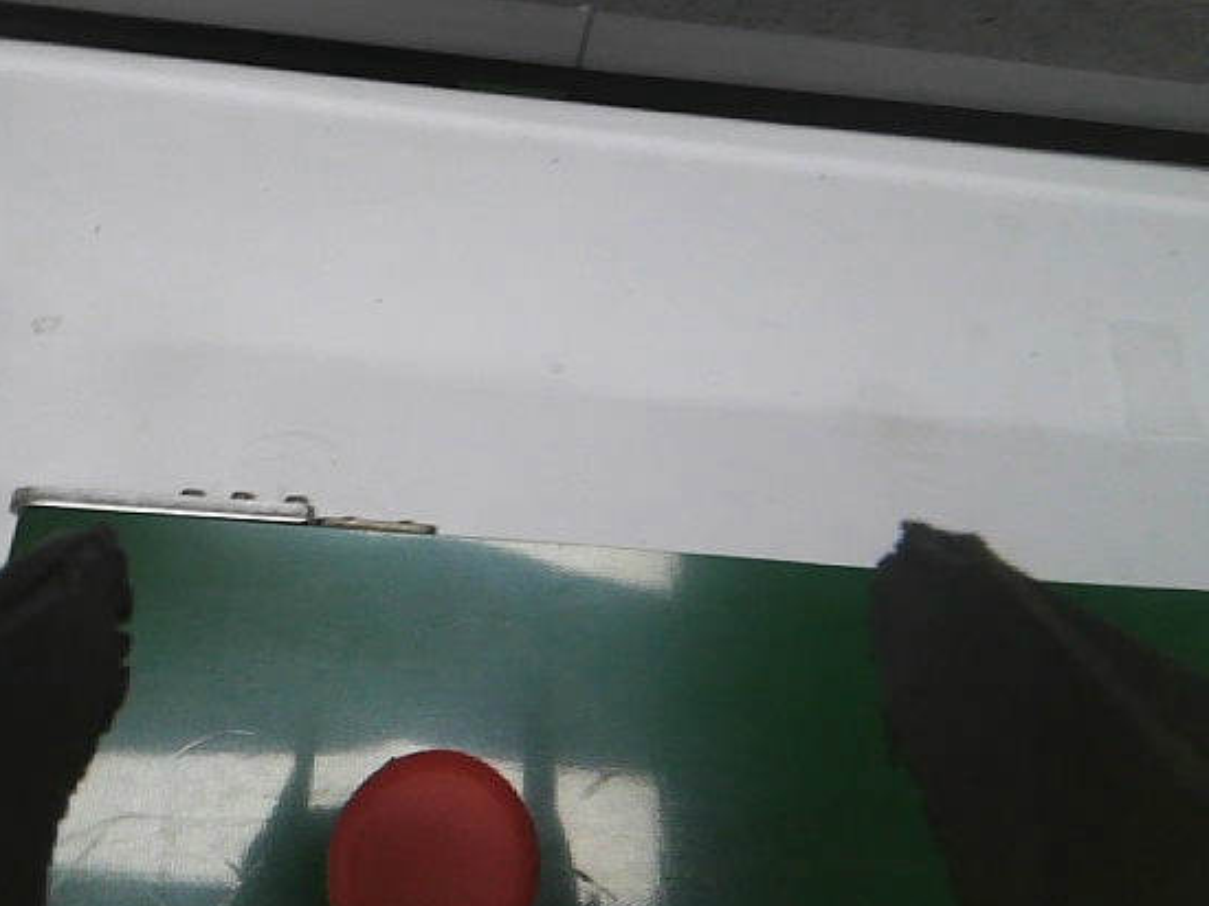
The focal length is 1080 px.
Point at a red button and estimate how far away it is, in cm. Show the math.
Location: (434, 852)
Edges: (333, 840), (535, 840)
Size in pixels = 535 - 333 = 202 px
Physical size: about 3.5 cm
Depth = focal length * physical size / size in pixels = 1080 * 3.5 / 202 = 18.7 cm
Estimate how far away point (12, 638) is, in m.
0.085
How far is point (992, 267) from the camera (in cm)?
41.9
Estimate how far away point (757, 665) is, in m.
0.280
